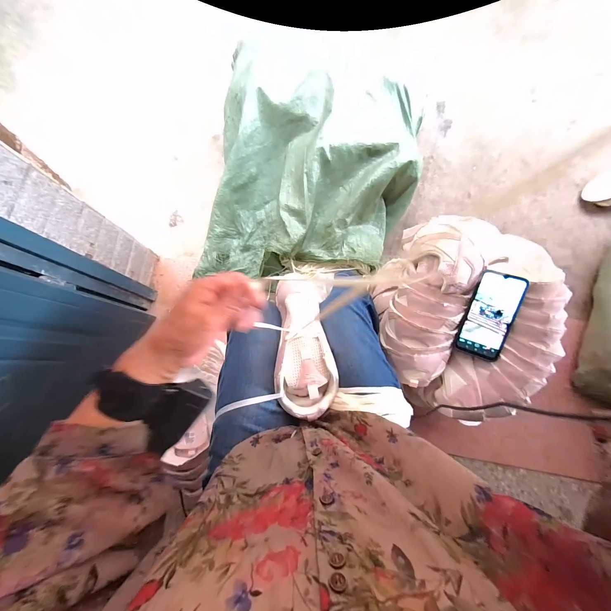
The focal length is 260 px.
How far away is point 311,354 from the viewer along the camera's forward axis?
438 mm

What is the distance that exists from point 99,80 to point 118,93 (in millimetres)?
101

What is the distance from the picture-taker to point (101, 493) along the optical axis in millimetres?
222

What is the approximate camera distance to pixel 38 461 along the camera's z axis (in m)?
0.208

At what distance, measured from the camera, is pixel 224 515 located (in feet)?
0.802

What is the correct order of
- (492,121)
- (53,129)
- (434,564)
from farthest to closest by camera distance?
(53,129) → (492,121) → (434,564)

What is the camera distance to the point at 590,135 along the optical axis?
3.658 ft

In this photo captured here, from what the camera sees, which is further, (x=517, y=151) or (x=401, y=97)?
(x=517, y=151)

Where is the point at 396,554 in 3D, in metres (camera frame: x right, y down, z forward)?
(0.064, 0.177, 0.188)

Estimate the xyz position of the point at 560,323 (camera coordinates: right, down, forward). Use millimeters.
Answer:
(479, 34, 497)

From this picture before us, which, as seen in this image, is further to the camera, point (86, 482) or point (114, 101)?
point (114, 101)

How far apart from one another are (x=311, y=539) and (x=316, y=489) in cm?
5.9

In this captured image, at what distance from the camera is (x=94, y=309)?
670mm

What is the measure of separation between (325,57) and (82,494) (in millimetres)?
1480

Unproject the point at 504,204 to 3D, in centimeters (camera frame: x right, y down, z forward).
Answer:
(81.2, -41.2, 108.2)

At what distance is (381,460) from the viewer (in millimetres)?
353

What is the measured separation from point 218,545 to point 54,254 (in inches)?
27.94

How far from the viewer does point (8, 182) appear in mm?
504

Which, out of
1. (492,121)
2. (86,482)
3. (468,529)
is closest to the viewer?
(86,482)

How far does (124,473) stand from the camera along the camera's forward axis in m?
0.238

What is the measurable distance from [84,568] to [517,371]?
648mm

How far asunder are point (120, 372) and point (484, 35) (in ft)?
6.925

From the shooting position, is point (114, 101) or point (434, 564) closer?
point (434, 564)
